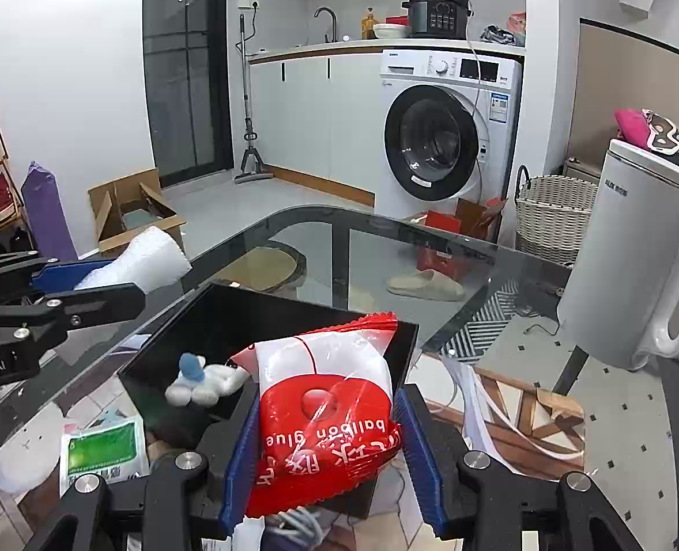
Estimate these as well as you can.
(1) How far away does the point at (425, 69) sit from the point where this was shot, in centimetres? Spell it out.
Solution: one hundred twenty-three centimetres
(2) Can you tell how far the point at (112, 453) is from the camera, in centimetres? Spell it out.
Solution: twenty-one centimetres
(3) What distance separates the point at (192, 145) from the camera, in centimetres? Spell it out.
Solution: two hundred fourteen centimetres
